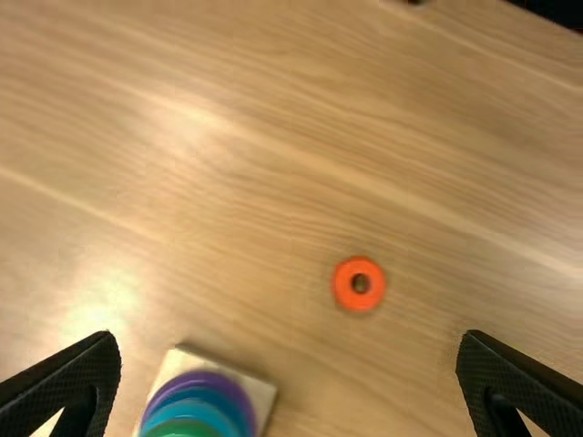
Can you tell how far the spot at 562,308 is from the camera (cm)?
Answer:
Depth: 30.5 cm.
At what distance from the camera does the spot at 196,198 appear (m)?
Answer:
The camera is 0.294 m from the spot at 196,198.
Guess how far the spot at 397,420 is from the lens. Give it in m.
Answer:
Its depth is about 0.279 m.
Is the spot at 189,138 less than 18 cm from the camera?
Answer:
no
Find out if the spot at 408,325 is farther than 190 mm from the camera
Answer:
yes
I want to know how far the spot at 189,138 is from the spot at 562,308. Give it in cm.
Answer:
I'd say 35.5 cm.
